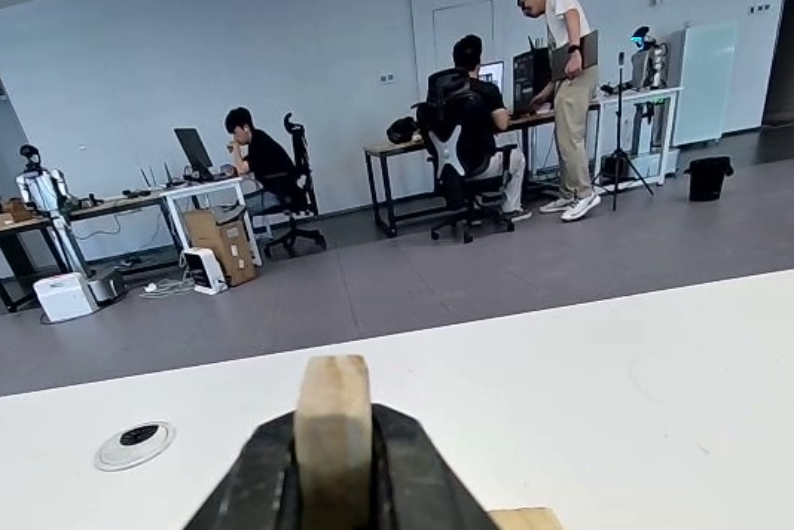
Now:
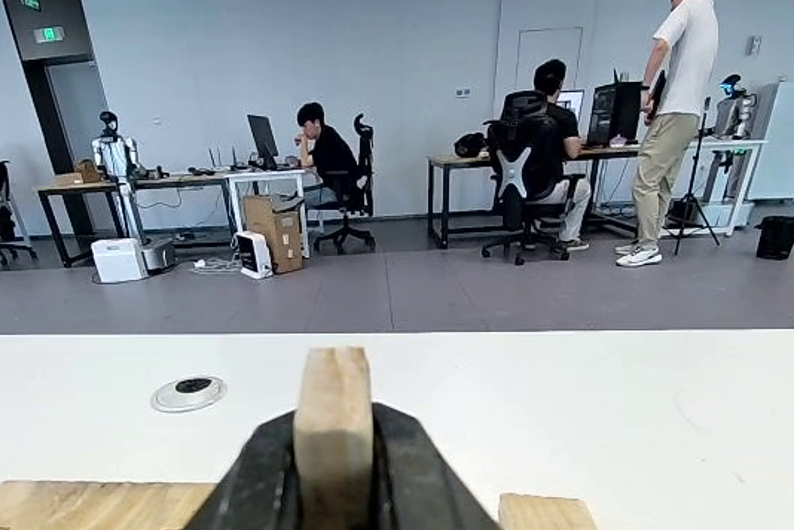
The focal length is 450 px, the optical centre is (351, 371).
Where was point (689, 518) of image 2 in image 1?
[658, 502]
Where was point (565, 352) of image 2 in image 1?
[517, 338]
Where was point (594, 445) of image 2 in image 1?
[556, 436]
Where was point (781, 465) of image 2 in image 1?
[740, 427]
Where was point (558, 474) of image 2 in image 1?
[524, 474]
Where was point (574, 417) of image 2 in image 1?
[534, 408]
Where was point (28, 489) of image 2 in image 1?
out of view
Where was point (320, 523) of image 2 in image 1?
on the gripper
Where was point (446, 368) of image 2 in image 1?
[402, 374]
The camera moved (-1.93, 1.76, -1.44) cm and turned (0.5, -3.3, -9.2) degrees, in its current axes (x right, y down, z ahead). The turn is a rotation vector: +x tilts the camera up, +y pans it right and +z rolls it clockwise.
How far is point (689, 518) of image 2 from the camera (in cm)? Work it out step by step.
Same point in image 1: (658, 502)
Lens distortion: small
Corrected for the turn = (658, 502) rotated by (-0.5, 3.3, 9.2) degrees = (672, 563)
Disparity in y = 563 - 518 = 45 px
Pixels from centre = 563 - 371 = 192 px
Depth = (focal length * move down - pixels from centre * move ahead) / disparity = (450 * 1.76 - 192 * (-1.44)) / 45 = (792 - (-276.48)) / 45 = 1068.48 / 45 = 23.7 cm
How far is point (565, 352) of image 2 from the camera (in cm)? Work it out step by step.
Same point in image 1: (517, 338)
Lens distortion: small
Corrected for the turn = (517, 338) rotated by (-0.5, 3.3, 9.2) degrees = (550, 371)
Disparity in y = 371 - 352 = 19 px
Pixels from centre = 371 - 371 = 0 px
Depth = (focal length * move down - pixels from centre * move ahead) / disparity = (450 * 1.76 - 0 * (-1.44)) / 19 = (792 - 0) / 19 = 792 / 19 = 41.7 cm
